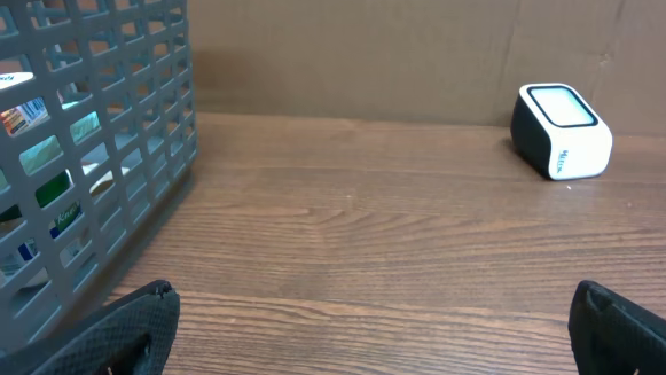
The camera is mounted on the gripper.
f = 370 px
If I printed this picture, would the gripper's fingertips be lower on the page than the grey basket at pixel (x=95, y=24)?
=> Yes.
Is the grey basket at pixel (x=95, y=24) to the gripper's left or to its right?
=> Left.
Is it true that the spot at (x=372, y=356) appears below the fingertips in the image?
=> Yes.
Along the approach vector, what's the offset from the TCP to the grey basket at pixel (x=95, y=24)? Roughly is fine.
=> ~7 inches.
